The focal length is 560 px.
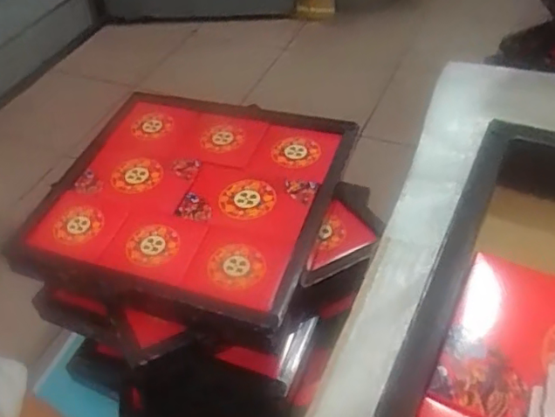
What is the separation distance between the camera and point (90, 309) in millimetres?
839

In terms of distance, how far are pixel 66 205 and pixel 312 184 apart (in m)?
0.39

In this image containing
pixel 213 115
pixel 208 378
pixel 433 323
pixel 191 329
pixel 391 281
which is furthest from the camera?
pixel 213 115

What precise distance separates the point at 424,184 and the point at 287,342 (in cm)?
34.8

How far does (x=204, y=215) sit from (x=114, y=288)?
0.589ft

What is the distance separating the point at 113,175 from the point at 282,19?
1559mm

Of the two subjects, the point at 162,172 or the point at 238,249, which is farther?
the point at 162,172

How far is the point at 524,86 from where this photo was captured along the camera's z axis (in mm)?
679

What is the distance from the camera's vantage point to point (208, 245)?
79.8 cm

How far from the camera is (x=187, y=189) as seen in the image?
2.944 ft

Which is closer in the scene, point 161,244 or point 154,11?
point 161,244

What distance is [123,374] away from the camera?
33.35 inches

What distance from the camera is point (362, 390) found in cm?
42.1

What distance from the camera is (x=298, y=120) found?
3.363ft

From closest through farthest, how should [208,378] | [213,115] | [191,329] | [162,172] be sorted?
1. [191,329]
2. [208,378]
3. [162,172]
4. [213,115]

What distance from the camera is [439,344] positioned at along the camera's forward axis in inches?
15.26

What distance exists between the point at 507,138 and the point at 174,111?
0.68 m

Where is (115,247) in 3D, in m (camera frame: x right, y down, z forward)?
(-0.242, 0.059, 0.803)

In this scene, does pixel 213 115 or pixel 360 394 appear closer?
pixel 360 394

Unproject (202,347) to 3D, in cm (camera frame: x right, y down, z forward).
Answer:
(-11.0, 19.9, 79.1)

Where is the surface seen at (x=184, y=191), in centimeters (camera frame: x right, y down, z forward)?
(-15.4, -2.7, 89.8)

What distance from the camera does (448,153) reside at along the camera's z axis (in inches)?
23.67

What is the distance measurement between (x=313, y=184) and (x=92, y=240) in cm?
35.3
